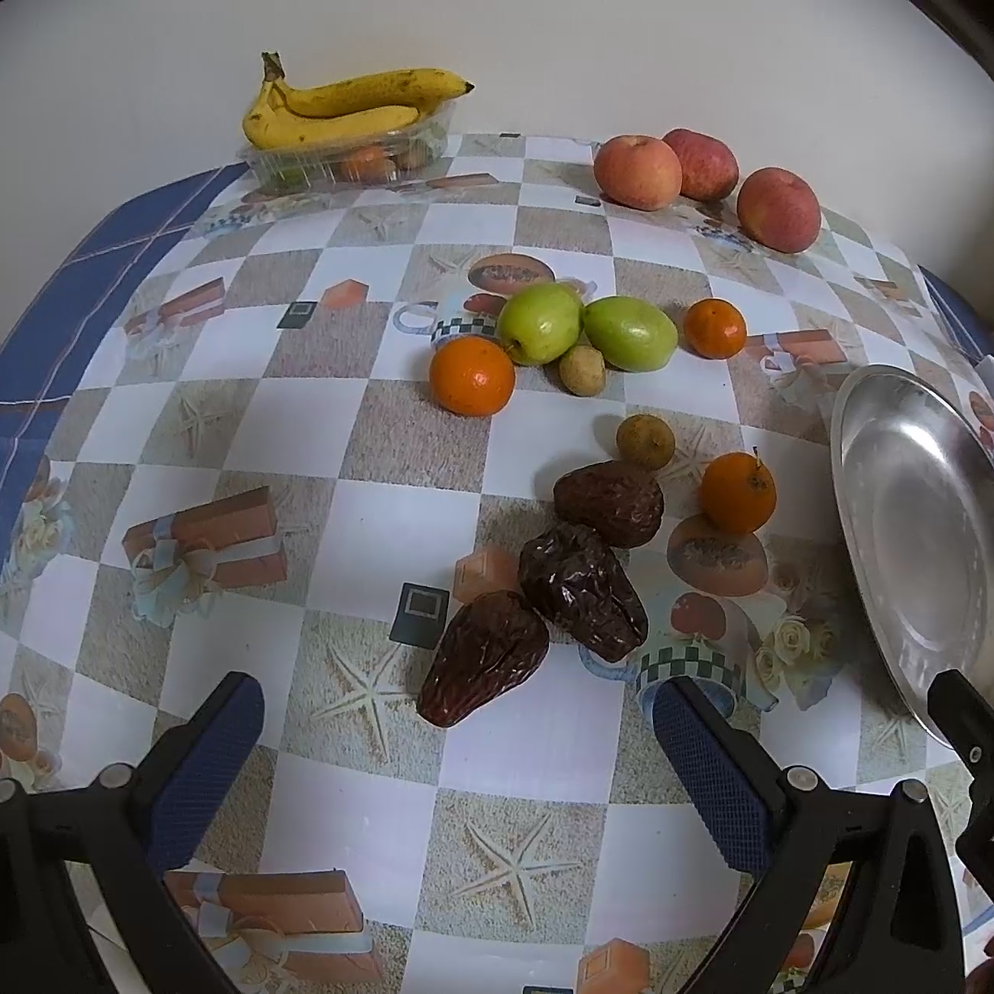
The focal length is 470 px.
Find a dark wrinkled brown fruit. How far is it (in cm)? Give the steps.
Location: (495, 643)
Edges: (450, 624), (500, 693)
Span in the image = sqrt((500 - 450)^2 + (693 - 624)^2) = 85 px
True span ≈ 3.0 cm
Depth = focal length * true span / span in the image = 470 * 3.0 / 85 = 16.6 cm
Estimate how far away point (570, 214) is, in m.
0.281
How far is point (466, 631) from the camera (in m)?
0.157
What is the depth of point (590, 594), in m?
0.158
